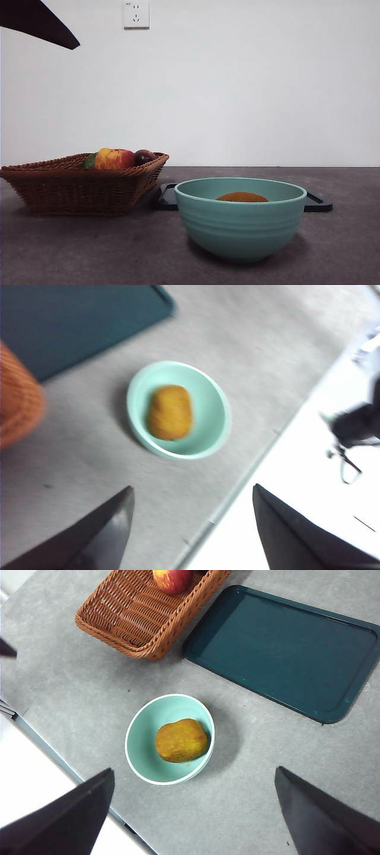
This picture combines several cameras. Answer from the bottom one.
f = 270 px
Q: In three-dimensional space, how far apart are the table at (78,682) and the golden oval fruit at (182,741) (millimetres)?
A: They're about 266 millimeters apart.
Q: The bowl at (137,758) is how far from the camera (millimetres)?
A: It's about 367 millimeters away.
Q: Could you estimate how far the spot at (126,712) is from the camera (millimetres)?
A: About 437 millimeters from the camera.
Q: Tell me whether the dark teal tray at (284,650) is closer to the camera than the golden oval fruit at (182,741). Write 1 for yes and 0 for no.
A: 0
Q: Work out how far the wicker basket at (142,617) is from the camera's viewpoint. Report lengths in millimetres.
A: Approximately 499 millimeters.
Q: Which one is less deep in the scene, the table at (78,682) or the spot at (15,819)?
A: The nearer one is the spot at (15,819).
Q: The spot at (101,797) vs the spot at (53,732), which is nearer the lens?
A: The spot at (101,797) is nearer the lens.
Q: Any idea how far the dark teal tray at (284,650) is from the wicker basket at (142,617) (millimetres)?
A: Close to 265 millimeters.
